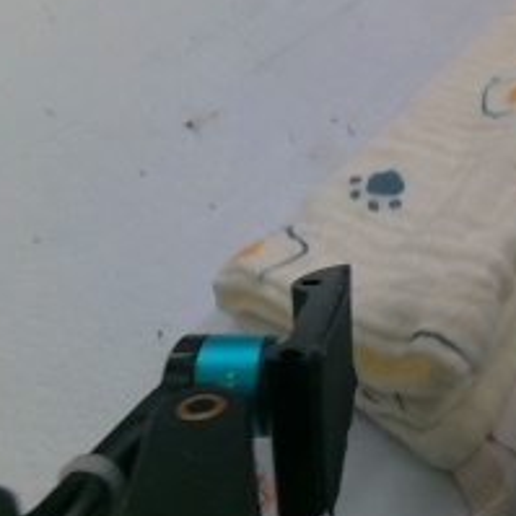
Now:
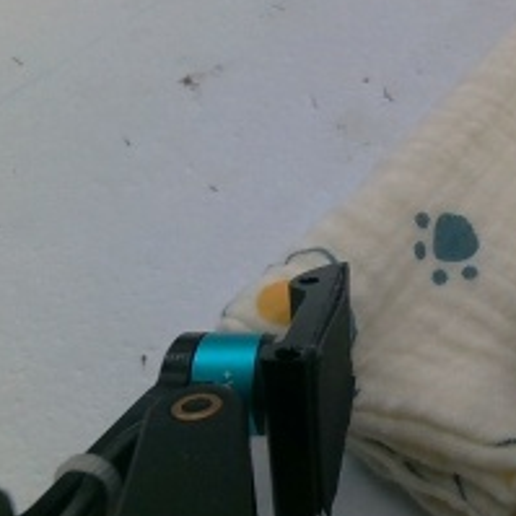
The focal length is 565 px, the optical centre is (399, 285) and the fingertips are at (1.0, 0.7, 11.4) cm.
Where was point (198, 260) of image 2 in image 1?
[202, 260]
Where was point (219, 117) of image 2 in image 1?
[216, 152]
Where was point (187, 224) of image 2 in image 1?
[193, 233]
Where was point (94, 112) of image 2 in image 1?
[115, 151]
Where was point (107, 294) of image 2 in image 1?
[130, 287]
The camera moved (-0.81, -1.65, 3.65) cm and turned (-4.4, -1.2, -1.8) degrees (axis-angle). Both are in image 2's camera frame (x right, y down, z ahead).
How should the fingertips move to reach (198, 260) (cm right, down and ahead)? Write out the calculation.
Same point in image 1: (202, 260)
Lens distortion: small
Without the rotation = (202, 260) rotated by (4.4, 1.2, 1.8) degrees = (215, 211)
Parallax in y = 211 - 260 = -49 px
Pixels from centre = 211 - 285 = -74 px
Depth = (focal length * move down - pixels from centre * move ahead) / parallax = (565 * (-1.65) - (-74) * 3.65) / (-49) = (-932.25 - (-270.1)) / (-49) = -662.15 / (-49) = 13.5 cm
Right of the camera = (x - centre x) * depth / focal length = (198 - 399) * 13.5 / 565 = -4.8 cm
Down from the camera = (y - centre y) * depth / focal length = (260 - 285) * 13.5 / 565 = -0.6 cm
Offset = (right, down, depth) - fingertips = (-4.8, -0.6, 13.5) - (1.0, 0.7, 11.4) = (-5.8, -1.3, 2.1) cm
Would the fingertips close on that exact spot? no
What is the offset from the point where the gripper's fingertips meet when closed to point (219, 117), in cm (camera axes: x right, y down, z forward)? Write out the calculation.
Same point in image 1: (216, 152)
Lens distortion: small
Without the rotation = (216, 152) rotated by (4.4, 1.2, 1.8) degrees = (230, 101)
Parallax in y = 101 - 117 = -16 px
Pixels from centre = 101 - 285 = -184 px
Depth = (focal length * move down - pixels from centre * move ahead) / parallax = (565 * (-1.65) - (-184) * 3.65) / (-16) = (-932.25 - (-671.6)) / (-16) = -260.65 / (-16) = 16.3 cm
Right of the camera = (x - centre x) * depth / focal length = (219 - 399) * 16.3 / 565 = -5.2 cm
Down from the camera = (y - centre y) * depth / focal length = (117 - 285) * 16.3 / 565 = -4.8 cm
Offset = (right, down, depth) - fingertips = (-5.2, -4.8, 16.3) - (1.0, 0.7, 11.4) = (-6.2, -5.5, 4.9) cm
Would the fingertips close on that exact spot? no
